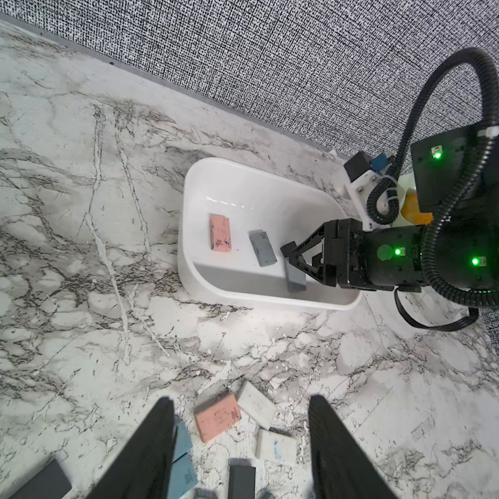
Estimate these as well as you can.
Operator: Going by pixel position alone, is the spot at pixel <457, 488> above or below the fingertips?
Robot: below
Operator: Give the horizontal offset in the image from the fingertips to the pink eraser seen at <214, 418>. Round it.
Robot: left 2cm
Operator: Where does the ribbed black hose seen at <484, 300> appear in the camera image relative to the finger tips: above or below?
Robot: above
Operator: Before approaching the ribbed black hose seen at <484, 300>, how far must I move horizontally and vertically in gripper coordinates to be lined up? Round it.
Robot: right 16cm / down 3cm
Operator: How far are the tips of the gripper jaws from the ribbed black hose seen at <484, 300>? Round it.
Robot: 19cm
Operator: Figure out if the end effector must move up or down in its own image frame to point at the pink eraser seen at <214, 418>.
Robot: down
